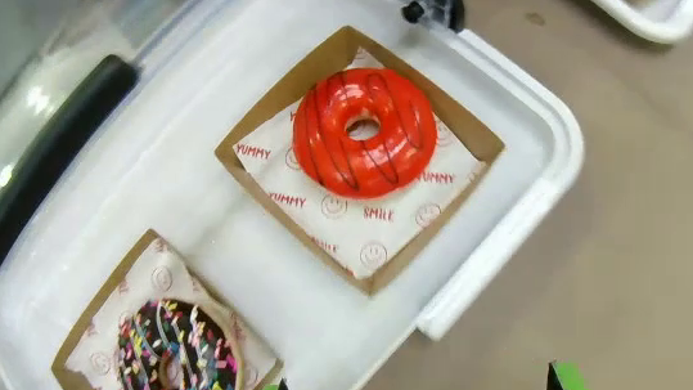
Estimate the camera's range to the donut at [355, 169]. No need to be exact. 28 centimetres.
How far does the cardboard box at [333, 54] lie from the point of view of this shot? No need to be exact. 30 centimetres.
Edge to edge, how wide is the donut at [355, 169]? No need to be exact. 9 centimetres.
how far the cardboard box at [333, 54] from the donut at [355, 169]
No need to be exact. 9 centimetres.
